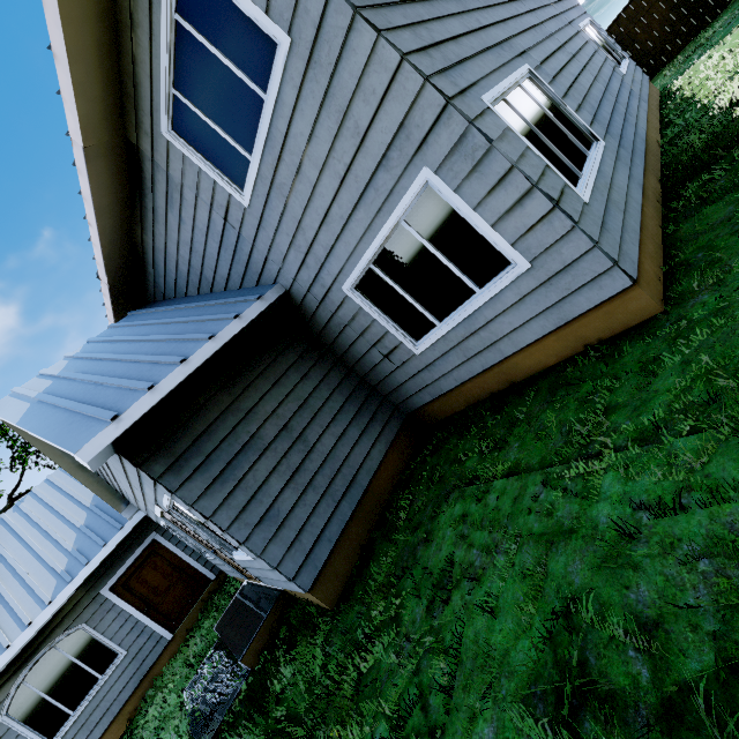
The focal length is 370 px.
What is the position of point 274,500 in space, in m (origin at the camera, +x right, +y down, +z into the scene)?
(-1.23, 1.69, 4.77)

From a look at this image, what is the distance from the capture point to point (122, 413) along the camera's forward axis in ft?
13.0

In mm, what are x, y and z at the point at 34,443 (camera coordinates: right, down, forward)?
(-6192, 1375, 6820)

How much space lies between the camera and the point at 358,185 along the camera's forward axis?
12.8 ft

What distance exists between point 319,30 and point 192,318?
13.1 ft

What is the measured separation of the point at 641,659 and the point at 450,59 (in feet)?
15.1

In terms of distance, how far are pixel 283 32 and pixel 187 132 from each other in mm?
1986

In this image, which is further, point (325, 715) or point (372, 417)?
point (372, 417)

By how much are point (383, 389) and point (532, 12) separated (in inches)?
262

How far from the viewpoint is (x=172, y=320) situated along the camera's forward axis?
5.99m

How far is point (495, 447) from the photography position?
4102 millimetres

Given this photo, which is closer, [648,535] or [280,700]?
[648,535]

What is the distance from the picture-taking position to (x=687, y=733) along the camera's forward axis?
5.01ft

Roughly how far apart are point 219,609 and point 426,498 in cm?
746

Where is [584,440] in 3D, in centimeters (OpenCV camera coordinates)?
(183, 60, 314)

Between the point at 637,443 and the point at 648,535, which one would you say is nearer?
the point at 648,535

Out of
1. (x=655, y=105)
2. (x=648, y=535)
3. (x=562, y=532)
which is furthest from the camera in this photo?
(x=655, y=105)

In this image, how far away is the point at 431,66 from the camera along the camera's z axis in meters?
3.14

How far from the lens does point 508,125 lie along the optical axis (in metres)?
3.40

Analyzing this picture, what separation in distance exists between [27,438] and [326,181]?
7116 mm

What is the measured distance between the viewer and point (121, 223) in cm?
620

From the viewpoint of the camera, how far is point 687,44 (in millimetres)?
10531

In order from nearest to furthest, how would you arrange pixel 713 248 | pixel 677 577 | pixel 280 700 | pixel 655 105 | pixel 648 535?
pixel 677 577 < pixel 648 535 < pixel 713 248 < pixel 280 700 < pixel 655 105
